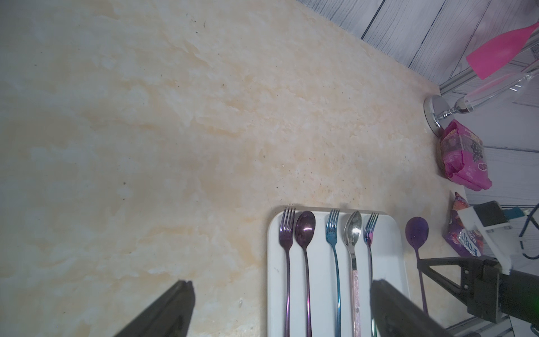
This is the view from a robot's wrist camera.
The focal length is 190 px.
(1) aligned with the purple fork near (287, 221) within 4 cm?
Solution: no
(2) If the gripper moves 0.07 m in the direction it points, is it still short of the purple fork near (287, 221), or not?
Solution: yes
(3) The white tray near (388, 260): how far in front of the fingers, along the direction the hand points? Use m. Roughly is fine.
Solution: 0.19 m ahead.
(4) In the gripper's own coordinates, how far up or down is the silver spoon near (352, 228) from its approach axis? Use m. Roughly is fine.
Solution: The up/down offset of the silver spoon near (352, 228) from the tool axis, in the gripper's own frame, is 0.14 m down.
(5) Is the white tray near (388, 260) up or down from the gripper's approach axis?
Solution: To aim directly at the white tray near (388, 260), the end effector must shift, in its own frame, down.
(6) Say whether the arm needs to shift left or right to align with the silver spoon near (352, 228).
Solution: Right, I think.
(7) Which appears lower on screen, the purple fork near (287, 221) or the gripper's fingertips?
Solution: In the photo, the gripper's fingertips appear lower than the purple fork near (287, 221).
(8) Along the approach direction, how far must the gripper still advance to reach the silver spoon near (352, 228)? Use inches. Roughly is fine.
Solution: 8 in forward.
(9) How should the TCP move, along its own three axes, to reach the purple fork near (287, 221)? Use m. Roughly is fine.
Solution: The TCP reaches the purple fork near (287, 221) after a tool-frame translation of 0.02 m right, 0.10 m down and 0.16 m forward.
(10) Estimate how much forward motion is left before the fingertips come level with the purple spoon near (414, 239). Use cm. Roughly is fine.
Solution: Approximately 19 cm.
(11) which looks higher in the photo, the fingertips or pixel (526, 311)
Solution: In the photo, the fingertips appear higher than pixel (526, 311).
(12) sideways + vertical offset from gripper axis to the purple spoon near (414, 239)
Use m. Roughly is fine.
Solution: The gripper should go 0.26 m right and 0.17 m down.
